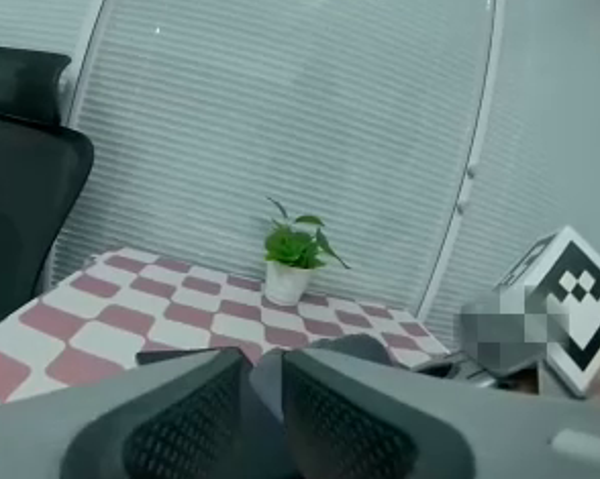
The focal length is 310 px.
Relative to the camera, is point column 339, row 396 farther off than point column 470, row 290? Reply YES or NO.
NO.
Relative to the camera, is point column 380, row 131 farther off than point column 515, row 302? Reply YES or NO.
YES.
Relative to the camera, is point column 468, row 129 farther off than point column 31, row 347? Reply YES or NO.
YES.
How much distance separates the camera from point column 247, row 21? [millimeters]
About 659 mm.
In the actual world, point column 515, row 302 is how far from point column 247, row 21? [millimeters]
About 815 mm.
